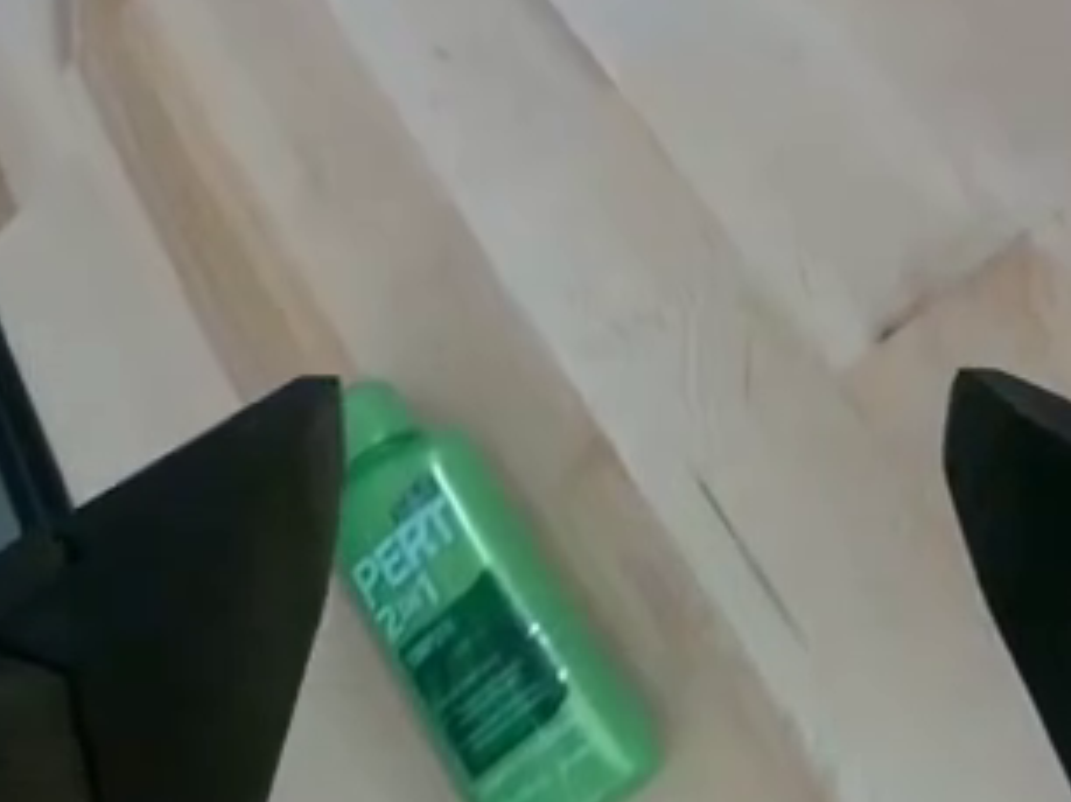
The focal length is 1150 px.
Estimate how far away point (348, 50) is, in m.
0.285
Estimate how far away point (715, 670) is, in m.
0.220
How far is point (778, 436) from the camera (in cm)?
22.1
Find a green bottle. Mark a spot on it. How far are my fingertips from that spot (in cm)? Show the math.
Where the fingertips would meet: at (671, 440), depth ≈ 10.9 cm
Green bottle: at (540, 726), depth ≈ 20.8 cm
Ahead = object depth − fingertip depth = 20.8 − 10.9 = 9.9 cm
Right of the fingertips ≈ -1.4 cm
Down from the fingertips ≈ 6.9 cm
Total distance = √(ahead² + right² + down²) = √(9.9² + (-1.4)² + 6.9²) = 12.1 cm
